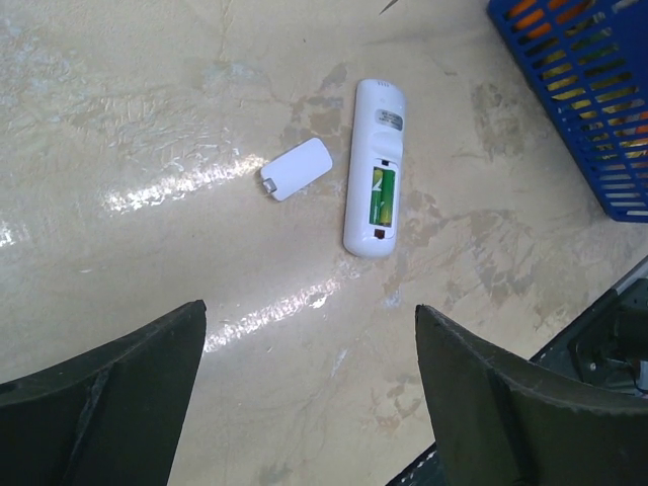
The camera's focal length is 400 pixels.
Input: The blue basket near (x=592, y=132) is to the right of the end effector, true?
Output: Yes.
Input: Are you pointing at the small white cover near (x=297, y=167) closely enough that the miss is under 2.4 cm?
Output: No.
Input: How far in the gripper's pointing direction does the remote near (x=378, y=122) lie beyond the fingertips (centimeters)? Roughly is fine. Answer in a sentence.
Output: Along the tool axis, the remote near (x=378, y=122) sits beyond the tool tip by 20 cm.
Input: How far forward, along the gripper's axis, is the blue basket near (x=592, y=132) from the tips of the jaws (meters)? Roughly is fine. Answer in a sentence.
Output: The along-axis distance from the fingertips to the blue basket near (x=592, y=132) works out to 0.30 m.
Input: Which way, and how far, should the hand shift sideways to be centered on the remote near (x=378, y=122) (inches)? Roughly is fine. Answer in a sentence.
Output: The lateral shift required before the jaws line up with the remote near (x=378, y=122) is 2 in to the right.
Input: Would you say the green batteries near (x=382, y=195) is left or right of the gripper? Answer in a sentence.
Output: To grasp the green batteries near (x=382, y=195), the jaws have to slide right.
